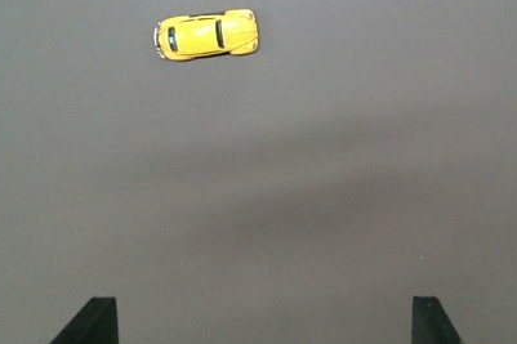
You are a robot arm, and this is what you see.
Find the depth of the yellow beetle car at (183,39).
1. 23.1cm 2. 52.4cm 3. 34.8cm
2.
In the wrist camera image, what side-to-side and up-down translation aligns the tool tip with the yellow beetle car at (183,39)?
1. 11.0cm to the right / 11.1cm down 2. 11.0cm to the left / 11.1cm down 3. 11.0cm to the right / 11.1cm up 4. 11.0cm to the left / 11.1cm up
4.
